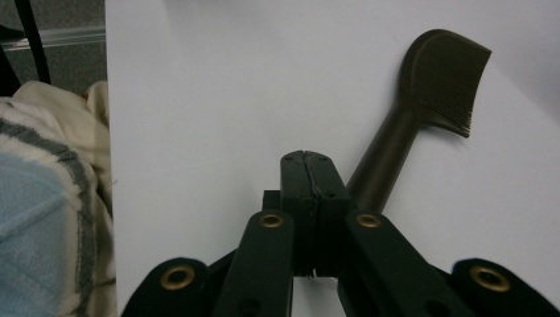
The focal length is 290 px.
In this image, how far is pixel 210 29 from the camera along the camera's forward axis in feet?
0.672

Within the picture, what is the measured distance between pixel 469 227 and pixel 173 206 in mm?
142

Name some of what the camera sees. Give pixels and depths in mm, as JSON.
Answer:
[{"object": "comb", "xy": [440, 79], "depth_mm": 187}]

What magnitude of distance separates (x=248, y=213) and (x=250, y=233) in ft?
0.223

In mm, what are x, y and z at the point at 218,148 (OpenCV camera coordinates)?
(-32, -5, 151)

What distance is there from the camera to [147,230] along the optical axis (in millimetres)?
126

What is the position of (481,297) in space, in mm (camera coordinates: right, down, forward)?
(36, 25, 50)

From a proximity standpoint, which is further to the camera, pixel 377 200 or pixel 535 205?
pixel 535 205

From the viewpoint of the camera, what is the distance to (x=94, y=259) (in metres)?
0.173

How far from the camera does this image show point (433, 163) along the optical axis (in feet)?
0.517

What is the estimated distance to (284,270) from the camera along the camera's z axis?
0.054 meters

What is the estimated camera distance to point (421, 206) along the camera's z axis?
14.3 centimetres

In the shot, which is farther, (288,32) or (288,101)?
(288,32)

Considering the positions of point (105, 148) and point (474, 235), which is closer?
point (474, 235)

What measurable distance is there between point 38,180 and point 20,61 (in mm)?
1257

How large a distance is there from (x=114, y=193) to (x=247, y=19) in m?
0.155

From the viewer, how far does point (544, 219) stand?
0.474 feet

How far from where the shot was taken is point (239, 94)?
173mm
